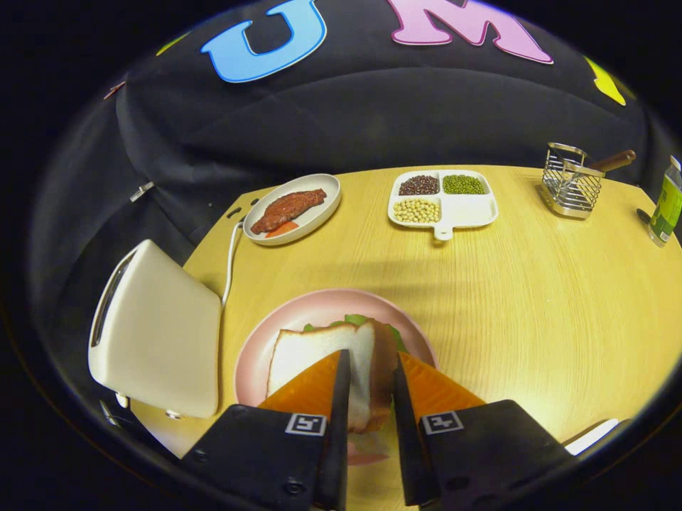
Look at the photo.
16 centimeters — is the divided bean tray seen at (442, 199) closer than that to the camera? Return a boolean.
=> false
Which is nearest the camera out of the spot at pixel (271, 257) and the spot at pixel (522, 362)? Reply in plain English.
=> the spot at pixel (522, 362)
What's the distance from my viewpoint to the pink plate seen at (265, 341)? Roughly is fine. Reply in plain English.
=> 22 centimeters or so.
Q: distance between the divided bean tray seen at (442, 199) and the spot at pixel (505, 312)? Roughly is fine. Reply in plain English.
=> Best guess: 20 centimeters.
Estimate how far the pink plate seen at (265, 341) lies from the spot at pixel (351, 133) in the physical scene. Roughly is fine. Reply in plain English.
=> roughly 45 centimeters
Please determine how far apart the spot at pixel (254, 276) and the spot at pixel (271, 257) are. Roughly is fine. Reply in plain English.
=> They're about 4 centimeters apart.
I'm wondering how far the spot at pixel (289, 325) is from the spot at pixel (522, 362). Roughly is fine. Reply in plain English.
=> They're about 23 centimeters apart.
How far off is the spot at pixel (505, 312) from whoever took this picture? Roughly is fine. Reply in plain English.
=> Approximately 18 centimeters.
